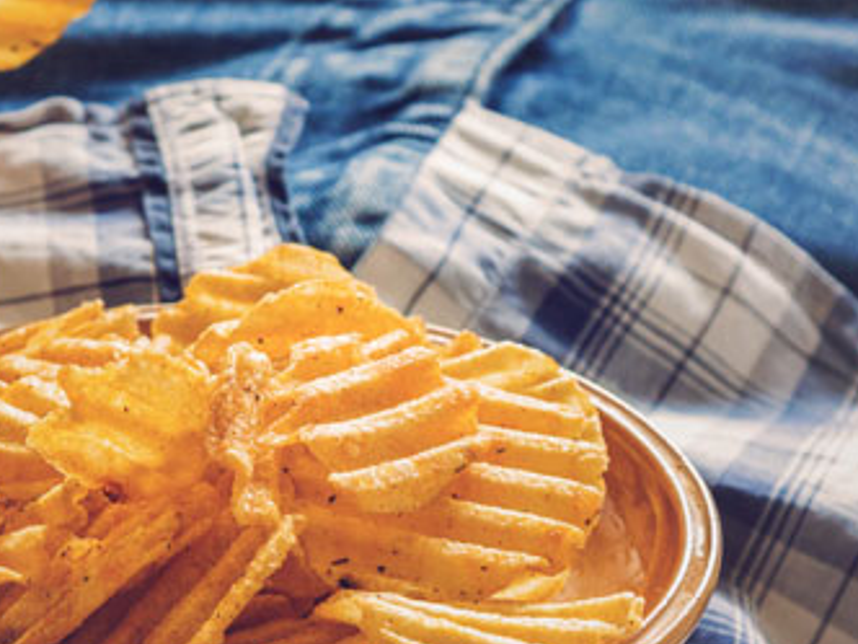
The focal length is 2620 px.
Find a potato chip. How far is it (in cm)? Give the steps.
Location: (492, 629)
Edge pixels: (311, 614), (637, 627)
Size in the image = sqrt((637 - 311)^2 + (627 - 614)^2) = 326 px
True size: about 4.9 cm
Distance from the camera = focal length * true size / size in the image = 2620 * 4.9 / 326 = 39.4 cm
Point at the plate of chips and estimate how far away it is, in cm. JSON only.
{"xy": [231, 541], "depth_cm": 40.7}
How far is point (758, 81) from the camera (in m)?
0.631
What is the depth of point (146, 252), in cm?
55.5
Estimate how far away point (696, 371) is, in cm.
55.5
